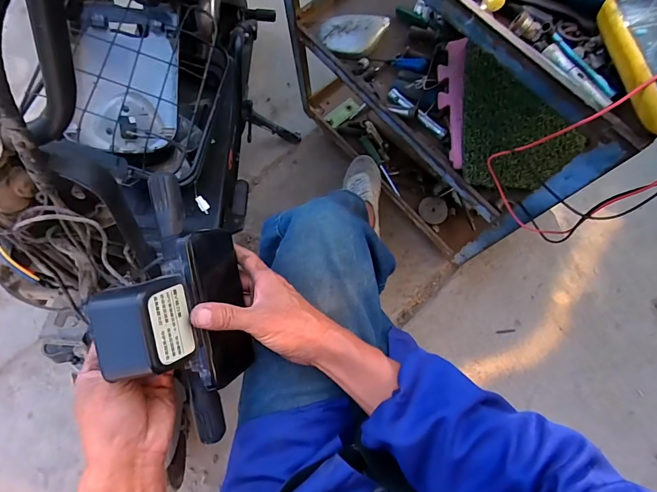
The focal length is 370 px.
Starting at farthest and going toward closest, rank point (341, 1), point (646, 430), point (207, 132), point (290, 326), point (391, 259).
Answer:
point (646, 430)
point (341, 1)
point (207, 132)
point (391, 259)
point (290, 326)

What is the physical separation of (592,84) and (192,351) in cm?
50.0

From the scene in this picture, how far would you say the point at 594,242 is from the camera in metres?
0.996

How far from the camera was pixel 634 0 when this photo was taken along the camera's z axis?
38.4 cm

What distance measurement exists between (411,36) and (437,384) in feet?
2.362

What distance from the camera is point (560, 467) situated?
0.945 ft

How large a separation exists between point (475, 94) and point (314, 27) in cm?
37.3

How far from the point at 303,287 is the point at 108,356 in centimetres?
20.0

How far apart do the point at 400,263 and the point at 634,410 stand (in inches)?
26.76

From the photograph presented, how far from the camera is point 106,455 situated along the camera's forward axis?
0.309 metres

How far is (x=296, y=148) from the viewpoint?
1.150 metres

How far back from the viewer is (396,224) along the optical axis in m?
1.049

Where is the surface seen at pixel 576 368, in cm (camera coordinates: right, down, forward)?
(63.1, 31.1, 94.4)

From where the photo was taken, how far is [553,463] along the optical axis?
292mm

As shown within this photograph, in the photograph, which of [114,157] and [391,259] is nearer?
[391,259]

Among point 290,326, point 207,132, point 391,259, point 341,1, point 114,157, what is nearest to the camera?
point 290,326

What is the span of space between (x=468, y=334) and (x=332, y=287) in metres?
0.694

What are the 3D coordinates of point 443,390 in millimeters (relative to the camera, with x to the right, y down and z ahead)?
(102, 129, 330)

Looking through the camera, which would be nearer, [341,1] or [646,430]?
[341,1]

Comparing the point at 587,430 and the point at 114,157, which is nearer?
the point at 114,157

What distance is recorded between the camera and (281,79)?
47.23 inches

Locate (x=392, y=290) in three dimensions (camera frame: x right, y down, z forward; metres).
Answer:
(0.178, 0.124, 1.038)

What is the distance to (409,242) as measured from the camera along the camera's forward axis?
1.050 metres
